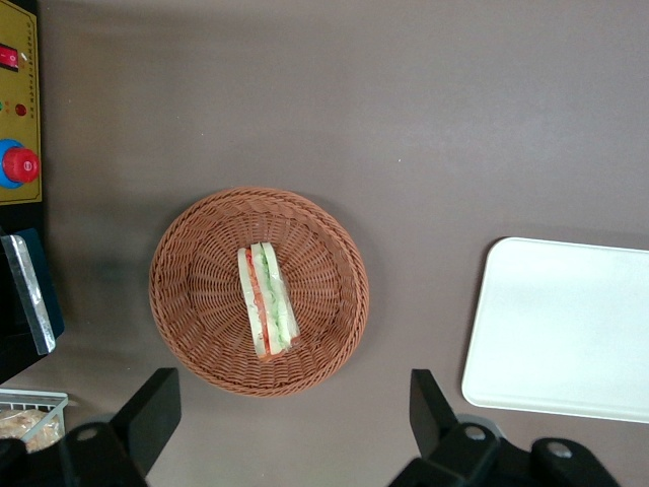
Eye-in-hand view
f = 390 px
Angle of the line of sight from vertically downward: 12 degrees
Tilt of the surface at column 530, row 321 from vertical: 90 degrees
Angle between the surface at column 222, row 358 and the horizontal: 54 degrees
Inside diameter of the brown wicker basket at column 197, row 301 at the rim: 27.4cm
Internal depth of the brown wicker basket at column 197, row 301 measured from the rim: 4.7cm
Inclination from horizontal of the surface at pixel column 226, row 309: 1 degree
